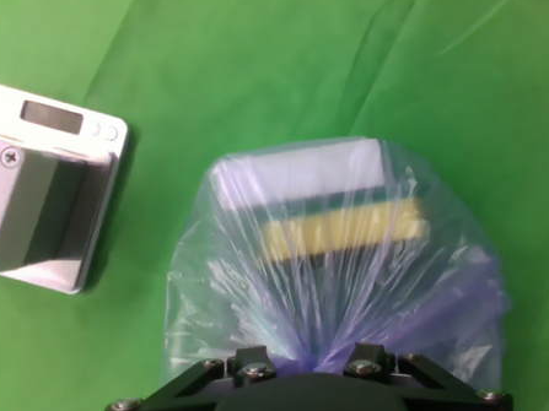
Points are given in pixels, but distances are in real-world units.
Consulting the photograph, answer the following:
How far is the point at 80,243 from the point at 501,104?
0.314 m

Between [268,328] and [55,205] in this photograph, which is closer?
[268,328]

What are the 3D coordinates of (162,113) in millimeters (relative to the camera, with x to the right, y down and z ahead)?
(-80, -66, 406)

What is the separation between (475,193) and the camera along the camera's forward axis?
39.0 cm

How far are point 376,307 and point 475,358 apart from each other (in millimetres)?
81

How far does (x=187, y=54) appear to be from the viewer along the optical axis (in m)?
0.404

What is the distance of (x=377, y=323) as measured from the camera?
29.9 centimetres

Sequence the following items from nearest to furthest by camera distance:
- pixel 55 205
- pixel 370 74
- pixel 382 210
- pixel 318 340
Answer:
pixel 318 340 → pixel 382 210 → pixel 55 205 → pixel 370 74

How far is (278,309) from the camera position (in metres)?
0.298

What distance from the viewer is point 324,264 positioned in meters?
0.302

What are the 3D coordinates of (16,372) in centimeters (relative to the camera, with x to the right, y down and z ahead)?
(-18.2, 11.8, 41.2)

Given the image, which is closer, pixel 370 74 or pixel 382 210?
pixel 382 210

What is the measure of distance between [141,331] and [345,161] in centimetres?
19.7

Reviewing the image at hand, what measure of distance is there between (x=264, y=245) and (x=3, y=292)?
21.9cm

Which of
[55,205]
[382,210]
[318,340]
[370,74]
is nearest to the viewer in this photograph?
[318,340]

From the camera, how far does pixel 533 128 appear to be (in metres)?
0.387

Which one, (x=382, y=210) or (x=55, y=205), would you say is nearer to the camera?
(x=382, y=210)

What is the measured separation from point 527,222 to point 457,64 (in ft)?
0.409

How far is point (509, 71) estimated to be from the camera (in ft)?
1.272

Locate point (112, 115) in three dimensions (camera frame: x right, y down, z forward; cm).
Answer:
(-11.5, -6.4, 40.8)

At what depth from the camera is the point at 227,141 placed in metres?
0.402

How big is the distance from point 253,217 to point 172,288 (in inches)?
2.58

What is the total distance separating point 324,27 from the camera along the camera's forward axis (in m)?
0.397
